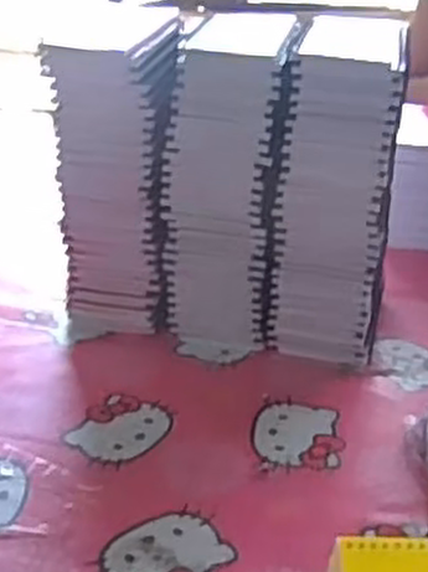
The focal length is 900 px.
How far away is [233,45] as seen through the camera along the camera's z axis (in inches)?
29.10

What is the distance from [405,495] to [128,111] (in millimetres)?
377

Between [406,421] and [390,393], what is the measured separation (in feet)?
0.13

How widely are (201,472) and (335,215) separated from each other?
23.9 cm

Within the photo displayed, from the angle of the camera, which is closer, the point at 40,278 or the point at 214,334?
the point at 214,334

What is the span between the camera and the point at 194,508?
679mm

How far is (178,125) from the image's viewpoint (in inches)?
29.87

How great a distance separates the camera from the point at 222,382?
0.81 m

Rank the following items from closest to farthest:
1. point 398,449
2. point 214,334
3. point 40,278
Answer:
point 398,449, point 214,334, point 40,278

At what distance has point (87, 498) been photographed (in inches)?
27.09

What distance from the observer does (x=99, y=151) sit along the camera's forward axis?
784mm

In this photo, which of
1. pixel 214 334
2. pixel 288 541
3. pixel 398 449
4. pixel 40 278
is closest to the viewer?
pixel 288 541

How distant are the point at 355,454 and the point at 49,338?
0.32 meters

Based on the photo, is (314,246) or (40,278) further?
(40,278)

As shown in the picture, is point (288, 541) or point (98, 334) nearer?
point (288, 541)

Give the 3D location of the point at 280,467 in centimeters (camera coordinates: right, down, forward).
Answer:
(5.2, 13.9, 72.1)

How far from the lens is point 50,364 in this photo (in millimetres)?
838

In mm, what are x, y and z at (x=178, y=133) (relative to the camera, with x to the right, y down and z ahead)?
(-31, -131, 762)

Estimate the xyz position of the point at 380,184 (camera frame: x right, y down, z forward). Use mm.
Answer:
(141, -86, 756)

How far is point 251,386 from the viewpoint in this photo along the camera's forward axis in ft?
2.65

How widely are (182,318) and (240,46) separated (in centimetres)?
26.4

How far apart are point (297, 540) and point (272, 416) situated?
5.30 inches

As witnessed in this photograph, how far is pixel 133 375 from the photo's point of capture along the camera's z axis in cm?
82.5
